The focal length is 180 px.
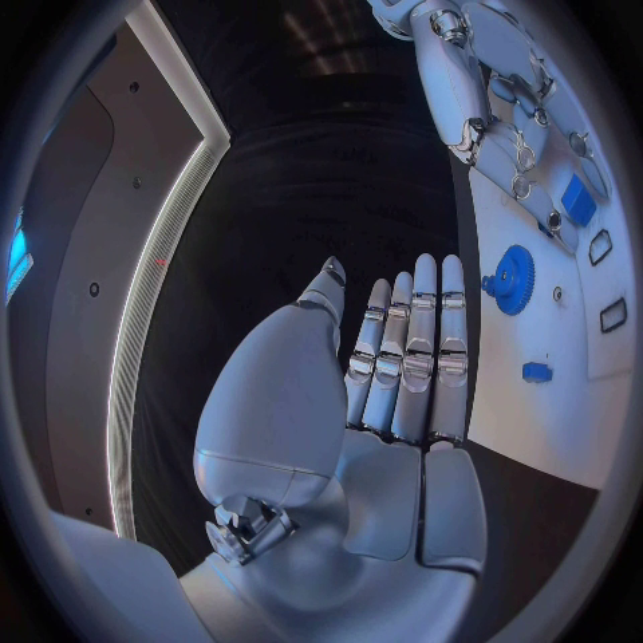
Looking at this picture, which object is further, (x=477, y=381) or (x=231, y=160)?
(x=231, y=160)

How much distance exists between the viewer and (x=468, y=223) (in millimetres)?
242

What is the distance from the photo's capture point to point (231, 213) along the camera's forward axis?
2.687 ft

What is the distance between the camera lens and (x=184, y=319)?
76.6 centimetres

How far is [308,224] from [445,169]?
0.638m

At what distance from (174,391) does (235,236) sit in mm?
688

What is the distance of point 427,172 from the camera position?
60.1 cm

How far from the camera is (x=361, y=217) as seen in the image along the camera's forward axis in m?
0.628

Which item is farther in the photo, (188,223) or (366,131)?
(188,223)

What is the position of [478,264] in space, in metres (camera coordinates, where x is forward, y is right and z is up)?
(0.213, 0.233, 0.070)

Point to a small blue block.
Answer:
[536,371]

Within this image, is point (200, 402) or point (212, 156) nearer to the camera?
point (200, 402)

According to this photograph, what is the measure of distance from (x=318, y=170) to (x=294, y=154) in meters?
0.207

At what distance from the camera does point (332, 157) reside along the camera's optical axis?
28.67 inches

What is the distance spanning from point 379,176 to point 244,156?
0.877m

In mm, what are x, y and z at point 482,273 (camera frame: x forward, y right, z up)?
(203, 230, 57)

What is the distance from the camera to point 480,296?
0.203 meters

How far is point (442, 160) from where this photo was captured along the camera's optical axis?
0.597 m
